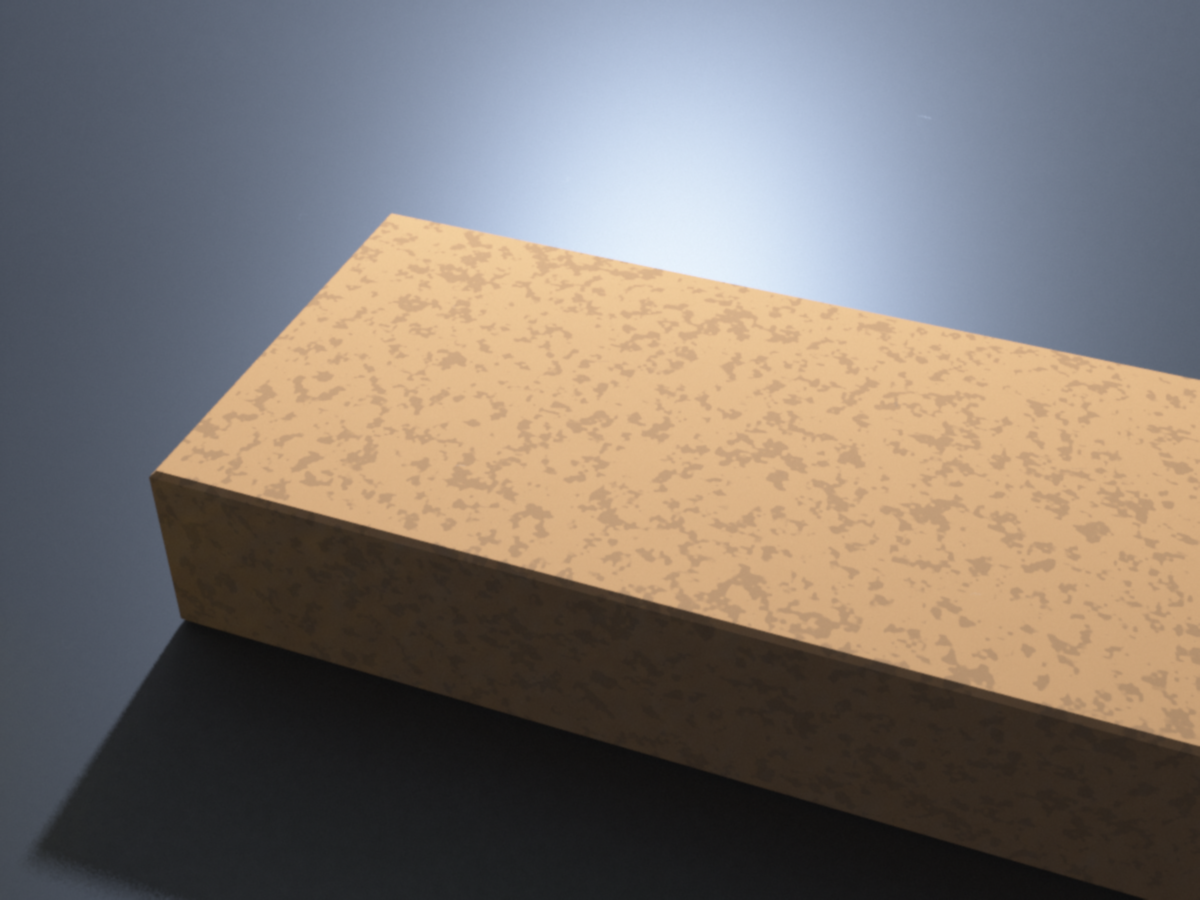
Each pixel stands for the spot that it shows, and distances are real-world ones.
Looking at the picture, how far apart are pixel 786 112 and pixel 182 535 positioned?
0.202 meters

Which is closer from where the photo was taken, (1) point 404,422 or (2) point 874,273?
(1) point 404,422

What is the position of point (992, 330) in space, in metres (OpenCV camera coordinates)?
(0.075, -0.023, 0.278)

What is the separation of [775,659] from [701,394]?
4.9 centimetres

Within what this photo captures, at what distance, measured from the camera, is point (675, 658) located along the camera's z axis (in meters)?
0.183

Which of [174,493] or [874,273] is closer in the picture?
[174,493]

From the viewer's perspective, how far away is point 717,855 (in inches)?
7.28

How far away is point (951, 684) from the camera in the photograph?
0.559ft

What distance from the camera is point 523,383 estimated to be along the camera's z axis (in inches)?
8.39

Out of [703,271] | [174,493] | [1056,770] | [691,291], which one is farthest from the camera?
[703,271]

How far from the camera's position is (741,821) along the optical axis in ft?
0.620

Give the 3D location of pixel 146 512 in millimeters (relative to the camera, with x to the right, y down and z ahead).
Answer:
(-73, 10, 232)

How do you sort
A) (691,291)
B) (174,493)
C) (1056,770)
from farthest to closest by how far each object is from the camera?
(691,291) > (174,493) > (1056,770)

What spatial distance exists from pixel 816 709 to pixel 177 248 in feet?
0.578

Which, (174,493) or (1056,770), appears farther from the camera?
(174,493)

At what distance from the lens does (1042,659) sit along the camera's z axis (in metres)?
0.173

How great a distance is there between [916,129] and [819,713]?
0.201m

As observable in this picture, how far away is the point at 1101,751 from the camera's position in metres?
0.168

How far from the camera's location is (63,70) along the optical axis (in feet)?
1.167

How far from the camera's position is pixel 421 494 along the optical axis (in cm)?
19.3

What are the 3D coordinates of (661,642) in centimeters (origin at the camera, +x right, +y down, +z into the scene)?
(0.8, 2.4, 18.2)

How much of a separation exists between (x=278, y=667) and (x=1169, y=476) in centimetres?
12.8

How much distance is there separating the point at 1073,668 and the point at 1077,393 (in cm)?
5.6
